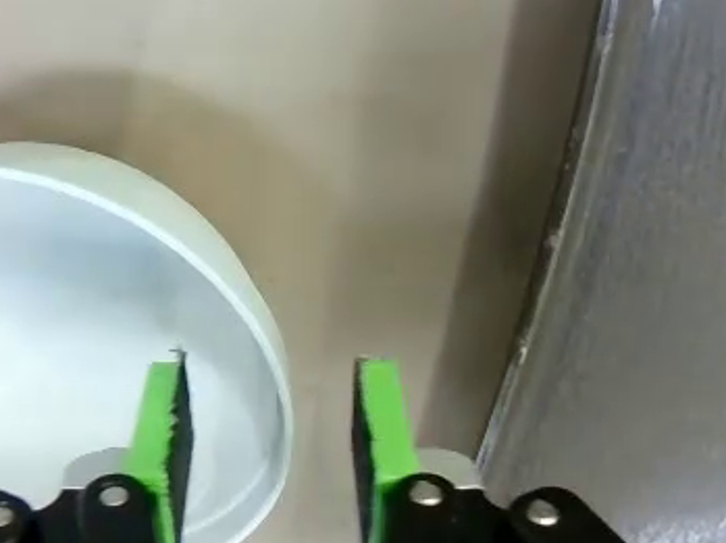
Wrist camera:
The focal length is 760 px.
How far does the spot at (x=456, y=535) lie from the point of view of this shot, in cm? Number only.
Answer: 9.6
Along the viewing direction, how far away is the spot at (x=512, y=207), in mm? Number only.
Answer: 177
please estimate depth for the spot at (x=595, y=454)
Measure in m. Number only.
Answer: 0.217
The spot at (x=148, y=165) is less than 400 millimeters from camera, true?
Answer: yes
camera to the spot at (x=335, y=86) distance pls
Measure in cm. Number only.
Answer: 16.0
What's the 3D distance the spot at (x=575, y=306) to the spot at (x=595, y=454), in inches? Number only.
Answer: 2.2
